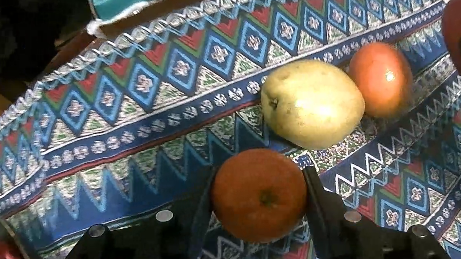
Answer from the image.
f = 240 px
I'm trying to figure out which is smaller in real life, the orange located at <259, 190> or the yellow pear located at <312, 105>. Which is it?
the orange
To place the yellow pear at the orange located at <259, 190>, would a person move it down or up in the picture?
down
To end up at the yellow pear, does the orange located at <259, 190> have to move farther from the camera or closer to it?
farther
